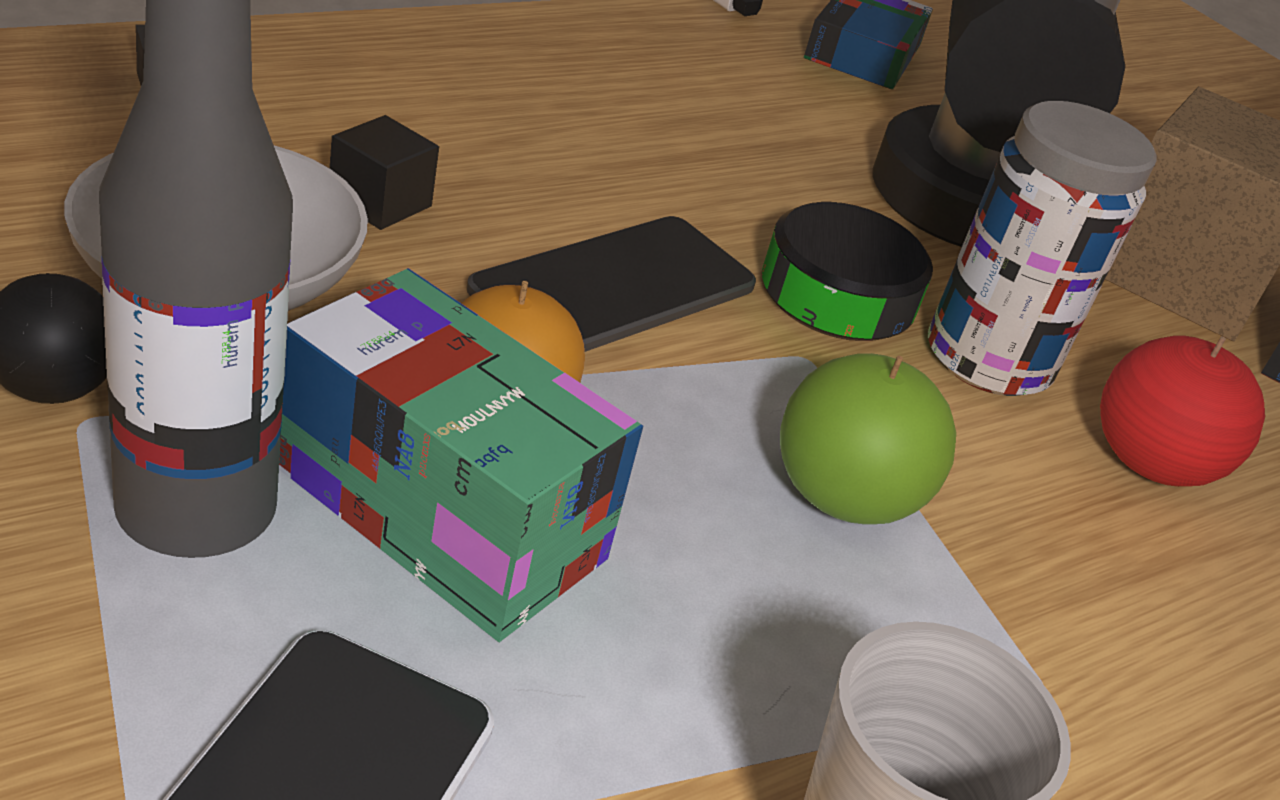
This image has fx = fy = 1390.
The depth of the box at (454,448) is 48.1 centimeters.
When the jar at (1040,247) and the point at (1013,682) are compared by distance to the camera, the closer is the point at (1013,682).
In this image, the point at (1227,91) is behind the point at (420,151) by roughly 38.9 centimeters.
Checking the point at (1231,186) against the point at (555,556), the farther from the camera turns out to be the point at (1231,186).
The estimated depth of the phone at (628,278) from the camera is 70.0 centimeters.
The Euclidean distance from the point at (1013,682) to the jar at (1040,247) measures 28.6 centimeters.
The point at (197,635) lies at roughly 48.7 centimeters from the camera.
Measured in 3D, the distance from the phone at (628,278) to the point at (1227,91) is 63.0 centimeters.
